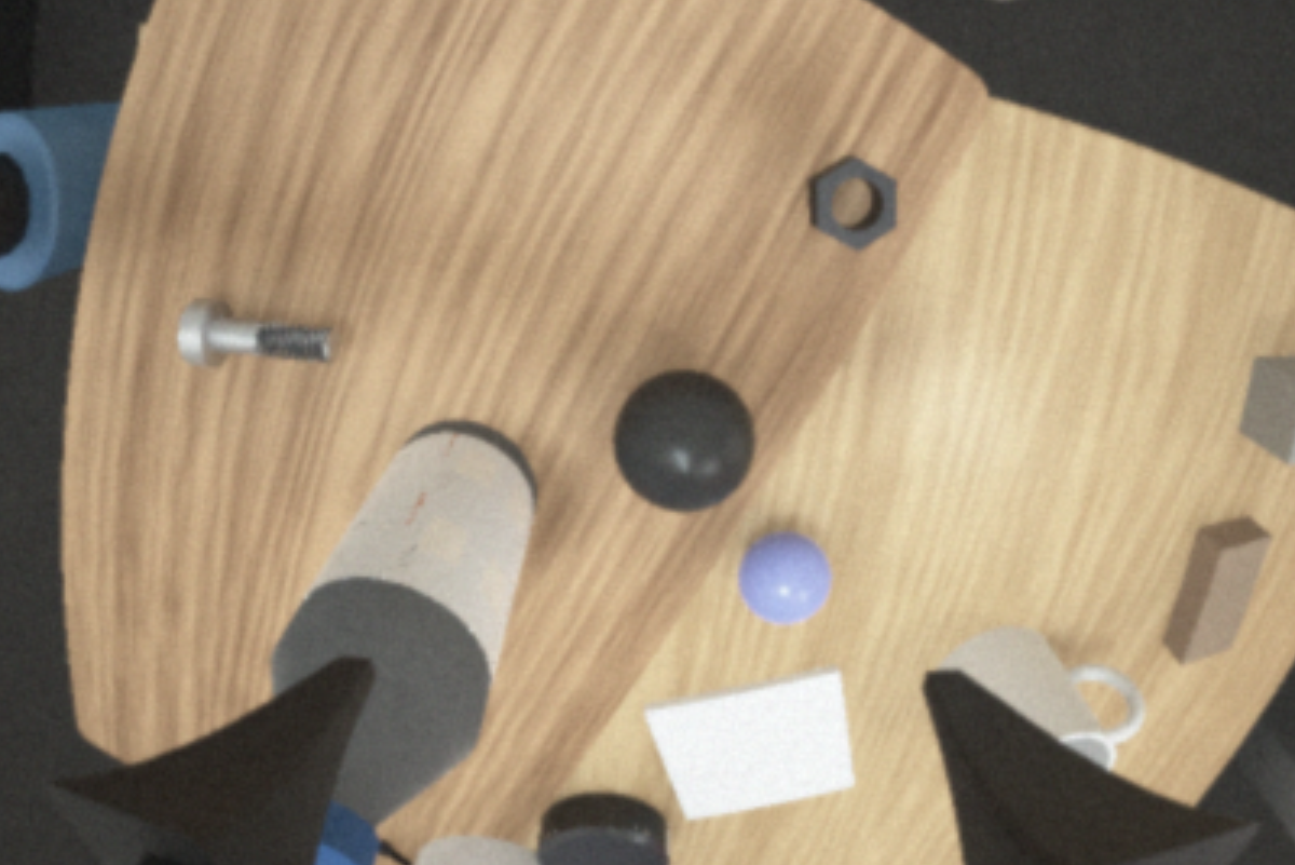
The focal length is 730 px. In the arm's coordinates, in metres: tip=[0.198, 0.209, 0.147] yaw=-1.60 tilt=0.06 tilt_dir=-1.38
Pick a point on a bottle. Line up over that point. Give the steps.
Bottle: pixel (416, 626)
Going straight down, the gripper lands at: (645, 327)
Offset right in the image ≈ -0.066 m
Offset up in the image ≈ -0.046 m
Image right, in the arm's axes = (cos(yaw), sin(yaw)) = (cos(-1.60), sin(-1.60)) = (-0.029, -1.000)
Image up, in the arm's axes = (-sin(yaw), cos(yaw)) = (1.000, -0.029)
Move = offset right * image right + offset up * image up = -0.066 * (-0.029, -1.000) + (-0.046) * (1.000, -0.029) = (-0.044, 0.067) m
New position = tip + move = (0.198, 0.209) + (-0.044, 0.067) = (0.154, 0.276) m
Distance to move = sqrt((-0.044)^2 + 0.067^2) = 0.080 m
Lined up already (within 0.02 m)? 0.080 >= 0.02, so no
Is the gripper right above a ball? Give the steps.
Ball: pixel (684, 442)
Going straight down, the gripper lands at: (645, 327)
Offset right in the image ≈ 0.014 m
Offset up in the image ≈ -0.027 m
Image right, in the arm's axes = (cos(yaw), sin(yaw)) = (cos(-1.60), sin(-1.60)) = (-0.029, -1.000)
Image up, in the arm's axes = (-sin(yaw), cos(yaw)) = (1.000, -0.029)
Move = offset right * image right + offset up * image up = 0.014 * (-0.029, -1.000) + (-0.027) * (1.000, -0.029) = (-0.027, -0.013) m
New position = tip + move = (0.198, 0.209) + (-0.027, -0.013) = (0.171, 0.196) m
Distance to move = sqrt((-0.027)^2 + (-0.013)^2) = 0.030 m
Lined up (within 0.02 m)? 0.030 >= 0.02, so no
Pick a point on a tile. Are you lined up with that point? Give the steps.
Tile: pixel (755, 743)
Going straight down, the gripper lands at: (645, 327)
Offset right in the image ≈ 0.058 m
Offset up in the image ≈ -0.242 m
Image right, in the arm's axes = (cos(yaw), sin(yaw)) = (cos(-1.60), sin(-1.60)) = (-0.029, -1.000)
Image up, in the arm's axes = (-sin(yaw), cos(yaw)) = (1.000, -0.029)
Move = offset right * image right + offset up * image up = 0.058 * (-0.029, -1.000) + (-0.242) * (1.000, -0.029) = (-0.244, -0.051) m
New position = tip + move = (0.198, 0.209) + (-0.244, -0.051) = (-0.046, 0.158) m
Distance to move = sqrt((-0.244)^2 + (-0.051)^2) = 0.249 m
Lined up (within 0.02 m)? 0.249 >= 0.02, so no
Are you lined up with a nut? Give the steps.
Nut: pixel (872, 218)
Going straight down, the gripper lands at: (645, 327)
Offset right in the image ≈ 0.090 m
Offset up in the image ≈ 0.048 m
Image right, in the arm's axes = (cos(yaw), sin(yaw)) = (cos(-1.60), sin(-1.60)) = (-0.029, -1.000)
Image up, in the arm's axes = (-sin(yaw), cos(yaw)) = (1.000, -0.029)
Move = offset right * image right + offset up * image up = 0.090 * (-0.029, -1.000) + 0.048 * (1.000, -0.029) = (0.045, -0.091) m
New position = tip + move = (0.198, 0.209) + (0.045, -0.091) = (0.243, 0.118) m
Distance to move = sqrt(0.045^2 + (-0.091)^2) = 0.102 m
Lined up (within 0.02 m)? 0.102 >= 0.02, so no
